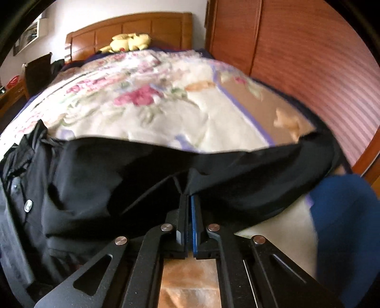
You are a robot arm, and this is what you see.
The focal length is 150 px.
Seen from the camera, the spot at (253, 97) lies at a depth of thirty-four centimetres.
The depth at the spot at (187, 116) is thirty-one centimetres.
The picture puts the spot at (150, 55) at a depth of ninety-two centimetres.
